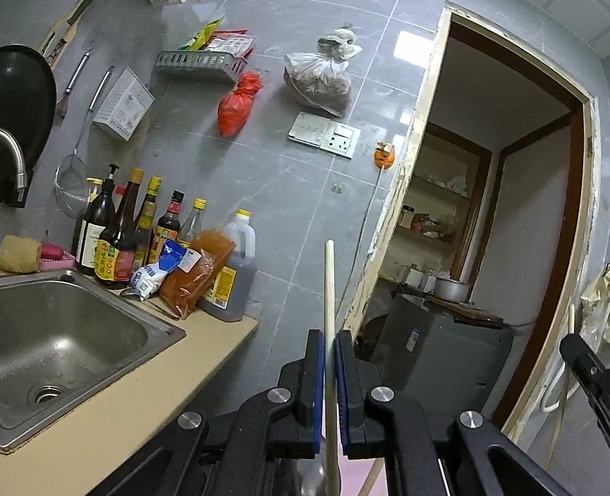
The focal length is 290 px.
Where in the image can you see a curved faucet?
(15, 153)

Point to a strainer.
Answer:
(72, 186)

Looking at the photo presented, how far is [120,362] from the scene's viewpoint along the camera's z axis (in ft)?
1.053

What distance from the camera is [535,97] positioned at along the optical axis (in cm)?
105.4

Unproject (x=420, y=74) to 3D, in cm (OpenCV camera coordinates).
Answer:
(32.4, -51.6, 68.6)

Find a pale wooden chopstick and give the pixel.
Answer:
(329, 285)

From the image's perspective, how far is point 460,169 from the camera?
196.7 cm

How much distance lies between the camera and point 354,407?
7.5 cm

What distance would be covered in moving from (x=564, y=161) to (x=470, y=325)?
0.986 m

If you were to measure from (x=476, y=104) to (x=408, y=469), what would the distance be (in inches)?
81.31

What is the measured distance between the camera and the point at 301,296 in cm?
71.6

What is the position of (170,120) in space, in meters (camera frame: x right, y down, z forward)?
(-0.407, -0.384, 0.741)

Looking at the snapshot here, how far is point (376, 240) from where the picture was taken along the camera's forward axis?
70.8 cm

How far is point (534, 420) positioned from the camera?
0.630 m

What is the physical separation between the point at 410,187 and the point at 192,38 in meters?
1.791

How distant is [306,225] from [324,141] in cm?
22.1

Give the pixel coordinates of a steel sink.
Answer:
(13, 293)

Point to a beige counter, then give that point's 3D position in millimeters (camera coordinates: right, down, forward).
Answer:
(112, 412), at (-217, 173, 226)

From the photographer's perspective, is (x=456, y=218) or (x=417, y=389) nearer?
(x=417, y=389)

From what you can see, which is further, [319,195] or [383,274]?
[383,274]

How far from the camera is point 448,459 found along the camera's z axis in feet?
0.188
